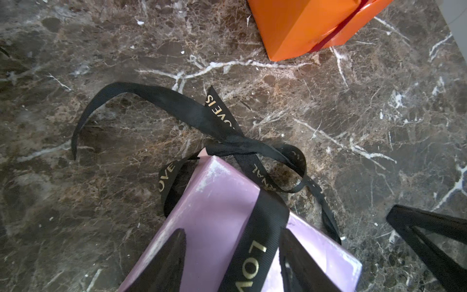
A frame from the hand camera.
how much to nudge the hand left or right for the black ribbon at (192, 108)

It comes to 4.3 cm to the left.

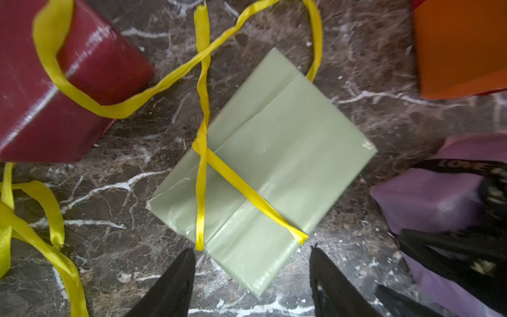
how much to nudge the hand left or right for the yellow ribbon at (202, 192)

It comes to 4.1 cm to the left.

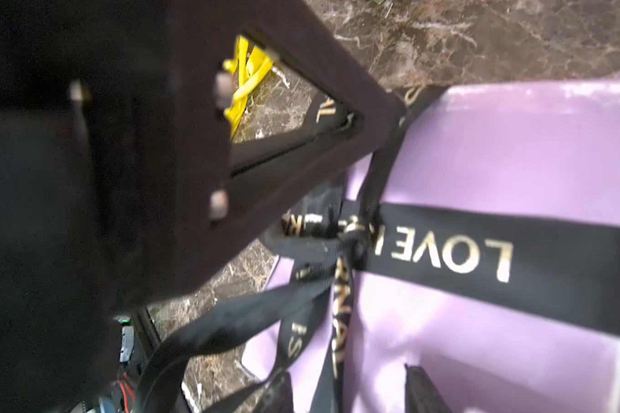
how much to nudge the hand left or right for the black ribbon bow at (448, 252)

It comes to 3.2 cm to the right.

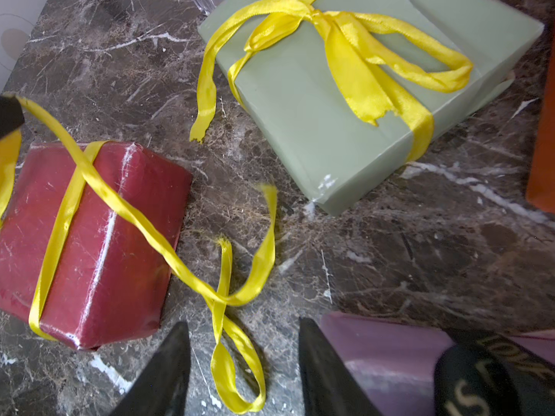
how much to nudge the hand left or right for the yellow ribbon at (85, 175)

It comes to 10.9 cm to the left.

